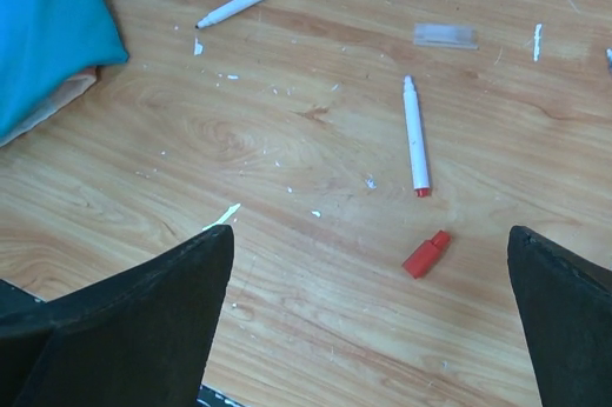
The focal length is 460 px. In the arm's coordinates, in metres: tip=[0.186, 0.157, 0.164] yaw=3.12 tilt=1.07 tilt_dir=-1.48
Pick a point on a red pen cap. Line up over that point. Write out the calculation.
Red pen cap: at (430, 249)
Spot straight below the gripper: (411, 250)
Offset right in the picture ≈ 0.013 m
Offset up in the picture ≈ 0.000 m
Picture right, in the arm's axes = (cos(yaw), sin(yaw)) = (cos(3.12), sin(3.12)) = (-1.000, 0.022)
Picture up, in the arm's axes = (-sin(yaw), cos(yaw)) = (-0.022, -1.000)
Move = offset right * picture right + offset up * picture up = 0.013 * (-1.000, 0.022) + 0.000 * (-0.022, -1.000) = (-0.013, 0.000) m
New position = tip + move = (0.186, 0.157) + (-0.013, 0.000) = (0.173, 0.157) m
Distance to move = sqrt((-0.013)^2 + 0.000^2) = 0.013 m
Lined up to begin with (within 0.02 m)? 0.013 < 0.02, so yes
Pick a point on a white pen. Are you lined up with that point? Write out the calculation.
White pen: at (419, 169)
Spot straight below the gripper: (411, 250)
Offset right in the picture ≈ 0.007 m
Offset up in the picture ≈ 0.051 m
Picture right, in the arm's axes = (cos(yaw), sin(yaw)) = (cos(3.12), sin(3.12)) = (-1.000, 0.022)
Picture up, in the arm's axes = (-sin(yaw), cos(yaw)) = (-0.022, -1.000)
Move = offset right * picture right + offset up * picture up = 0.007 * (-1.000, 0.022) + 0.051 * (-0.022, -1.000) = (-0.008, -0.051) m
New position = tip + move = (0.186, 0.157) + (-0.008, -0.051) = (0.178, 0.106) m
Distance to move = sqrt((-0.008)^2 + (-0.051)^2) = 0.052 m
Lined up (within 0.02 m)? 0.052 >= 0.02, so no
